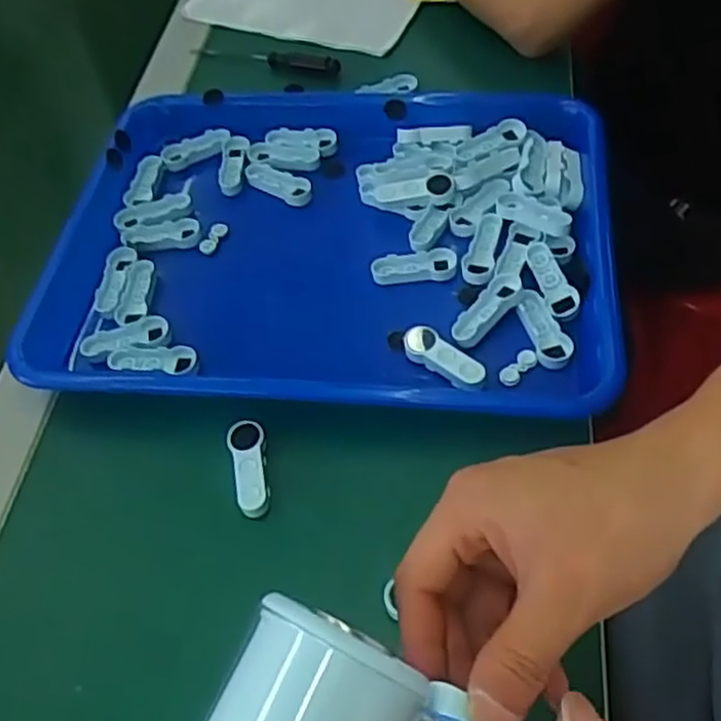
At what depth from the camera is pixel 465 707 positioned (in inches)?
9.34

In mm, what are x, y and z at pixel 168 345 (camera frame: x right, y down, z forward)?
(-108, -8, 429)

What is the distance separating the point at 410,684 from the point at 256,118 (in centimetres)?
40.4

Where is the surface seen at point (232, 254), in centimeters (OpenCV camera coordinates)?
(-7.9, -6.6, 47.1)

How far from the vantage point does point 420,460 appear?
0.387 m

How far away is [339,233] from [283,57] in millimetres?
183

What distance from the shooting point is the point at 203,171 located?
512 millimetres

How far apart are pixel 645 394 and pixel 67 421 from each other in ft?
1.904

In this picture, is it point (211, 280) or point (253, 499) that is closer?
point (253, 499)

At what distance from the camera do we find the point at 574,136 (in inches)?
18.95

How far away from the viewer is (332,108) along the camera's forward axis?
504 mm

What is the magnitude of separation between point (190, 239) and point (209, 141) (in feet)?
0.281

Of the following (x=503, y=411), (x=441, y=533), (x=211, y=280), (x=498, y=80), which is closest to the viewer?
(x=441, y=533)

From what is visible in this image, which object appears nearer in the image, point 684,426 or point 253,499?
point 684,426

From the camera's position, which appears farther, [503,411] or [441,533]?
[503,411]

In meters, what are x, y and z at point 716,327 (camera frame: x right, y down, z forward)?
(0.365, -0.034, 0.767)

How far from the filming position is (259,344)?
43.1 centimetres

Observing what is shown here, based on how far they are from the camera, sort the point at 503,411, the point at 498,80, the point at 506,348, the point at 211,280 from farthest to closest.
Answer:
1. the point at 498,80
2. the point at 211,280
3. the point at 506,348
4. the point at 503,411

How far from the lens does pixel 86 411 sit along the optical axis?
42.0cm

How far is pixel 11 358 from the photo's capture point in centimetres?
41.0

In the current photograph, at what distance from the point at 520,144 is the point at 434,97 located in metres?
0.065

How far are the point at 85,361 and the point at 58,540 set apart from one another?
9.8cm

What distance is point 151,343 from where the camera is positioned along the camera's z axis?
0.431 m
